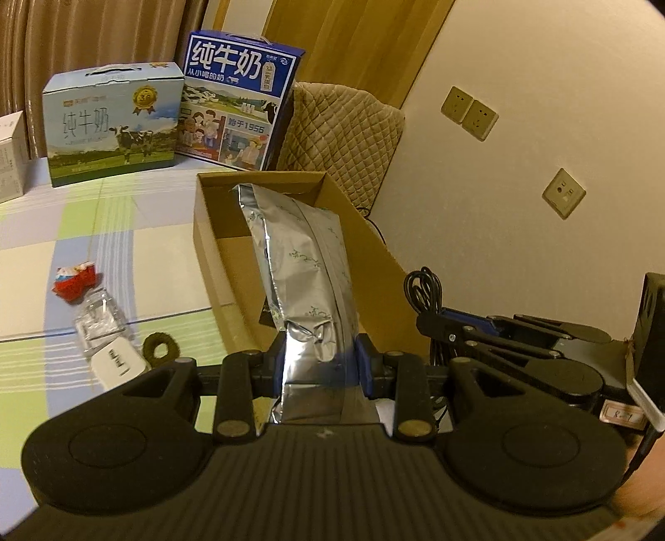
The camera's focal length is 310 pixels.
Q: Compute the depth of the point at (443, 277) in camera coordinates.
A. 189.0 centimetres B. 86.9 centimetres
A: B
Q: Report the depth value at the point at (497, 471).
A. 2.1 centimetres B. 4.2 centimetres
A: B
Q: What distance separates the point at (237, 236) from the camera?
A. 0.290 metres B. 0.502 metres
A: B
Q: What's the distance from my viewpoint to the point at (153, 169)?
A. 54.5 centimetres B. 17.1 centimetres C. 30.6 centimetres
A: A
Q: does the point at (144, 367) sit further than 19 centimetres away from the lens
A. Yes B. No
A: A
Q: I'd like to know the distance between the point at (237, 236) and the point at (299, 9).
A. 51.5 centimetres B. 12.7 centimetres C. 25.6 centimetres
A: A
